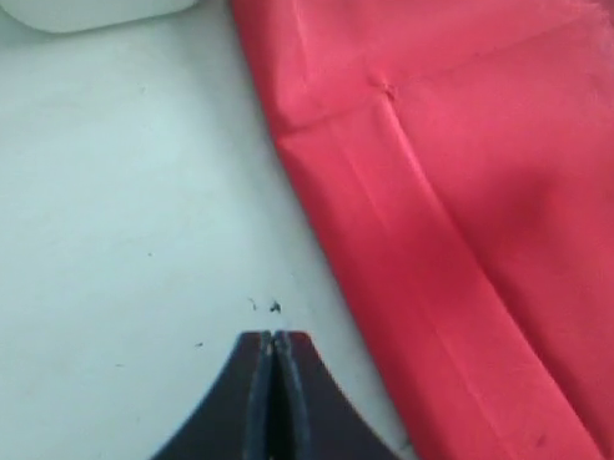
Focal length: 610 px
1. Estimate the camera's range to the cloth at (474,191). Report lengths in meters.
Depth: 0.439 meters.
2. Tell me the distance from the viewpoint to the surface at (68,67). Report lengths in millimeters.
About 407 millimeters from the camera.
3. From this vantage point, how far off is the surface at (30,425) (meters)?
Roughly 0.335 meters.
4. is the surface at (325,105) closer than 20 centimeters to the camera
no
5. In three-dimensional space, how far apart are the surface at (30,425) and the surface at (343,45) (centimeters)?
Just about 31.5 centimeters.
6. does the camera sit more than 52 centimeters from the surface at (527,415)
no
